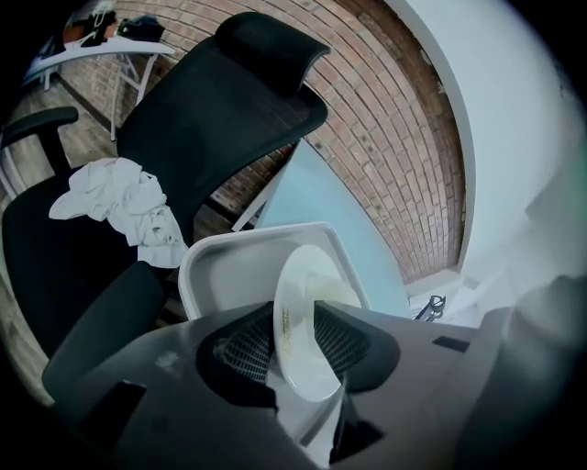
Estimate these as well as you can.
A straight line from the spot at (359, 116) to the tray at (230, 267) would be 0.718 m long.
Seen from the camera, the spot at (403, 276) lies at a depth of 1.425 m.
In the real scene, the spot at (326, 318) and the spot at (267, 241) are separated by 0.088 m, point to point.
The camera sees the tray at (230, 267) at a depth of 0.101 m.
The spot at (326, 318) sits 0.085 m from the camera.
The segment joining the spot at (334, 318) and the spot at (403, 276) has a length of 1.927 m.
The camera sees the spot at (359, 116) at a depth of 0.454 m.
